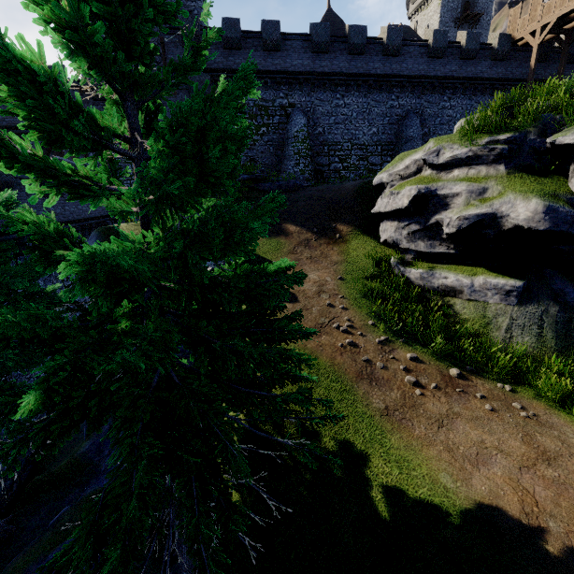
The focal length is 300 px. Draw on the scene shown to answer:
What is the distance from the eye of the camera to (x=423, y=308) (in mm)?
12067

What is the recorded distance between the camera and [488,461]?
6.64 meters

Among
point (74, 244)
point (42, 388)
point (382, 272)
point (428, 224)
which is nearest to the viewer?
point (42, 388)

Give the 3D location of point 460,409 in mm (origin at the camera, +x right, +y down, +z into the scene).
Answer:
(4617, 3271, 8042)

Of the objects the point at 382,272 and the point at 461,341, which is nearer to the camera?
the point at 461,341

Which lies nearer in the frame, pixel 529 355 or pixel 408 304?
pixel 529 355

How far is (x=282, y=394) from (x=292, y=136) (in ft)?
79.6

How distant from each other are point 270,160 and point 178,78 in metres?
23.3

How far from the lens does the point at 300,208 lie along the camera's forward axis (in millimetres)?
18524

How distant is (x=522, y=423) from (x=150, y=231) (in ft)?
31.7

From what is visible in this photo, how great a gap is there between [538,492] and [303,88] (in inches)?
1109

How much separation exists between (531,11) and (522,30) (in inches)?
44.4

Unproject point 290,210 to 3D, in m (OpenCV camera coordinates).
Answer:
(0.19, -4.70, 18.37)

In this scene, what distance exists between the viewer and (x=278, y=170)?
2640cm

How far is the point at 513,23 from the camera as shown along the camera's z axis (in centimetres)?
2525

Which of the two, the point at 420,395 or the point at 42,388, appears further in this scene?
the point at 420,395

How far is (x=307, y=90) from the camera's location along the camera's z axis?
24963 millimetres

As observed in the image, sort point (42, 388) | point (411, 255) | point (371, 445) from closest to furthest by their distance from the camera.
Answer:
point (42, 388) < point (371, 445) < point (411, 255)

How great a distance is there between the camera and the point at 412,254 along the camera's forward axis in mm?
12931

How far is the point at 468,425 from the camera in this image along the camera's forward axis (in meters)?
7.56

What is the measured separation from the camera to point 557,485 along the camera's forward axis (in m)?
6.09

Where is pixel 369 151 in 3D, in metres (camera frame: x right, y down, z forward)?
(7.50, -12.30, 27.28)

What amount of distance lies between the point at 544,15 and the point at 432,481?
34.0 meters
